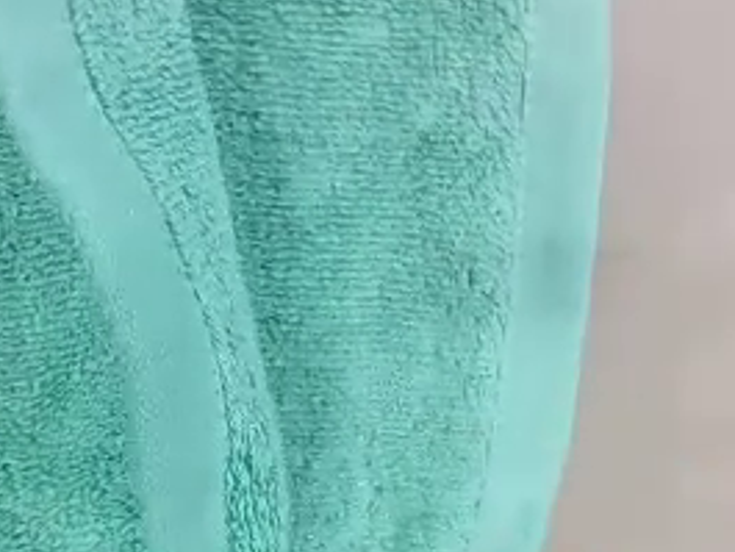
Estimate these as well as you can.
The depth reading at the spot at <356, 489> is 20cm.
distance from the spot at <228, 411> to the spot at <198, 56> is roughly 7cm
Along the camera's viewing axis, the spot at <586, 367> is 21cm out.
